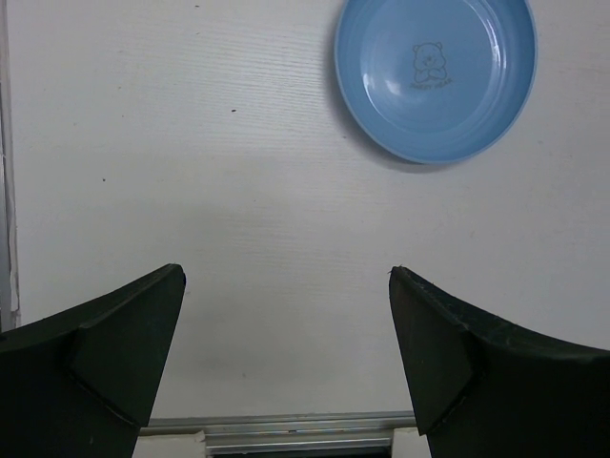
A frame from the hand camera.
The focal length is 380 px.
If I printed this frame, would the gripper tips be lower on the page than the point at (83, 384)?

No

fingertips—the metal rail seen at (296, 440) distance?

Approx. 0.335 m

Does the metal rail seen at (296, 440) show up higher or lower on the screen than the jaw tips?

Lower

